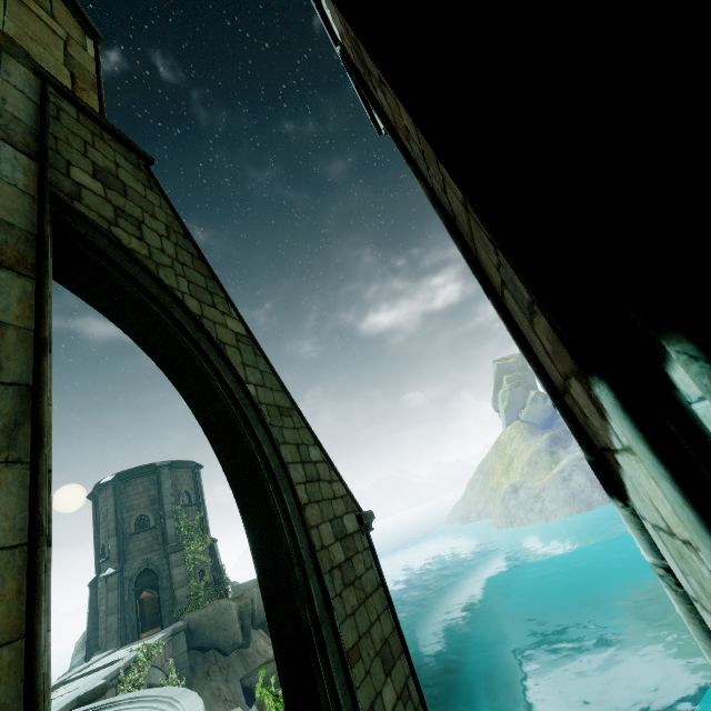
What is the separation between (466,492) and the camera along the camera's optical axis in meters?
70.8

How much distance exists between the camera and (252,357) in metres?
5.60

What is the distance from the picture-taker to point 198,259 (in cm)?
554

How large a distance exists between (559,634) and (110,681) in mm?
28547

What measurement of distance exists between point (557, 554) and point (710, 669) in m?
11.8

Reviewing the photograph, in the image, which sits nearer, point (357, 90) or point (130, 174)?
point (357, 90)

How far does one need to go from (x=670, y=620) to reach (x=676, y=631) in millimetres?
646

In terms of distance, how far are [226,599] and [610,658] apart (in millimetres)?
24695

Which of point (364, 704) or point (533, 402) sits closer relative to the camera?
point (364, 704)

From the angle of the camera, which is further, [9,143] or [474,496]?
[474,496]

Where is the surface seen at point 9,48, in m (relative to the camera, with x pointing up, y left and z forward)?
(3.43, 3.87, 3.97)

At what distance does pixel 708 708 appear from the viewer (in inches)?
411

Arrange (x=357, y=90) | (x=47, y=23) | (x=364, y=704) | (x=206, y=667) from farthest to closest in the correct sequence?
(x=206, y=667) → (x=47, y=23) → (x=364, y=704) → (x=357, y=90)

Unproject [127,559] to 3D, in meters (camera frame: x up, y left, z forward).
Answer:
(-12.70, 14.22, 22.14)

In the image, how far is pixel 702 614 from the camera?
4.29 feet

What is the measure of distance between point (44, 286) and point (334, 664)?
16.2 ft

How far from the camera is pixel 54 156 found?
3.89 meters

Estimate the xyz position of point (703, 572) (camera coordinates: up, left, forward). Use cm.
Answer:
(-64, -103, 105)

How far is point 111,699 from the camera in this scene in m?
7.64

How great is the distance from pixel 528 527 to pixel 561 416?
147ft

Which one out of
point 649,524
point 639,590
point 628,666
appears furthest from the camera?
point 639,590

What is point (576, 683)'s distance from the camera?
23.3 metres

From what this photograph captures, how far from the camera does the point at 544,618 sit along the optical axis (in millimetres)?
27125
